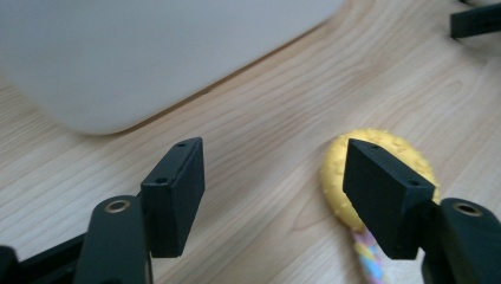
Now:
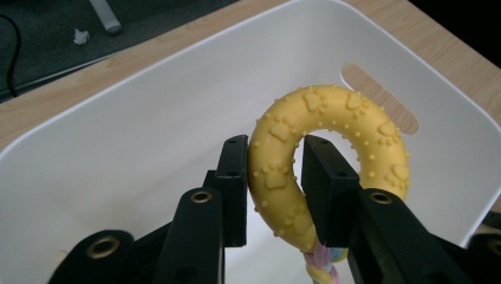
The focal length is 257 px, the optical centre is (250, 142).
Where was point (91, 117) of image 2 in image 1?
out of view
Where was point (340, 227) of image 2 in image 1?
on the gripper
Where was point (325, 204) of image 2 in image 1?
on the gripper
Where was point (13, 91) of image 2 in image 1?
out of view
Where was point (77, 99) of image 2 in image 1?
out of view
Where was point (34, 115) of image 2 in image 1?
out of view
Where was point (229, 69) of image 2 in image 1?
out of view
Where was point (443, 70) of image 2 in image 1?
out of view
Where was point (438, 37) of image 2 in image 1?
out of view
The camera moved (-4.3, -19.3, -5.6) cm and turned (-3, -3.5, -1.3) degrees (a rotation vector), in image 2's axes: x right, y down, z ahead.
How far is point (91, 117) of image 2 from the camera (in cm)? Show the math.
Match in image 1: out of view, so can't triangulate
Depth ≈ 14.9 cm
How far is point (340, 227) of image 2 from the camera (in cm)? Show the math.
Match in image 1: it moves with the camera, so can't triangulate
Depth ≈ 7.8 cm
